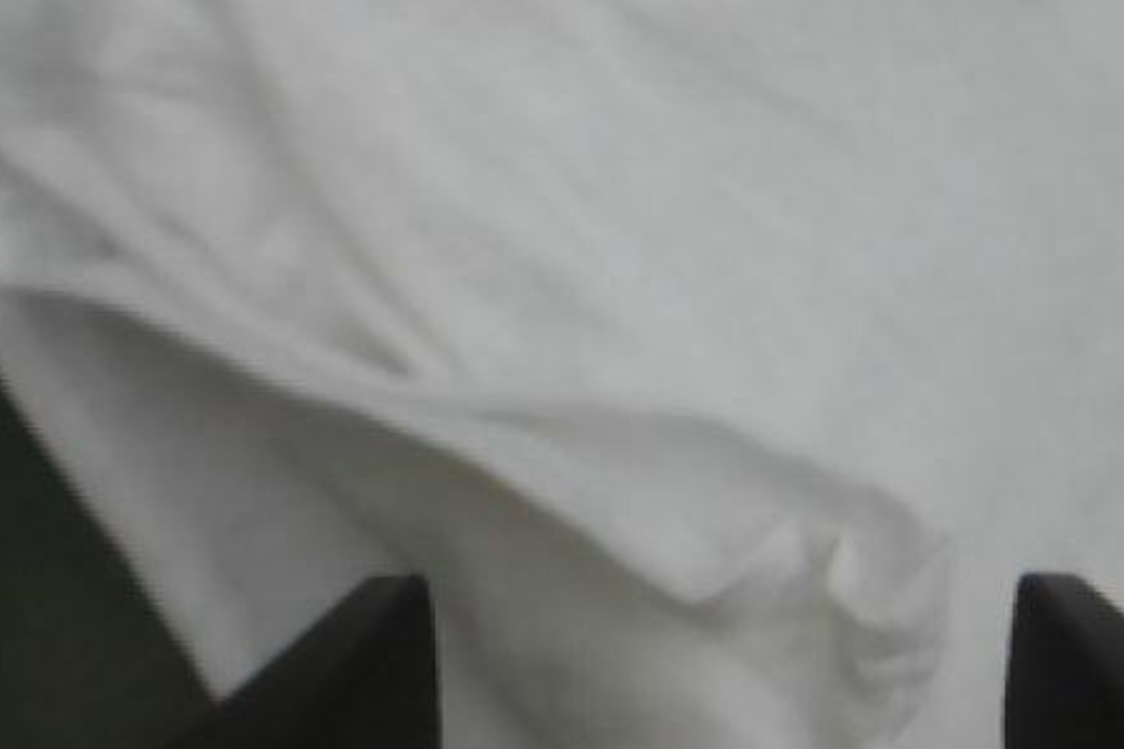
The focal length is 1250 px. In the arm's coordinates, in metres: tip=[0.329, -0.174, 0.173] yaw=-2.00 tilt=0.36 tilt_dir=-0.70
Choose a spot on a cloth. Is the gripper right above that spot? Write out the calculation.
Cloth: pixel (786, 208)
Going straight down, the gripper lands at: (677, 517)
Error right in the picture ≈ 0.021 m
Error up in the picture ≈ 0.051 m
Picture right, in the arm's axes = (cos(yaw), sin(yaw)) = (cos(-2.00), sin(-2.00)) = (-0.416, -0.909)
Picture up, in the arm's axes = (-sin(yaw), cos(yaw)) = (0.909, -0.416)
Move = error right × picture right + error up × picture up = 0.021 × (-0.416, -0.909) + 0.051 × (0.909, -0.416) = (0.038, -0.040) m
Target = tip + move = (0.329, -0.174) + (0.038, -0.040) = (0.367, -0.214) m
Length of the move = √(0.038² + (-0.040)²) = 0.055 m
Lined up (within 0.02 m)? 0.055 ≥ 0.02, so no
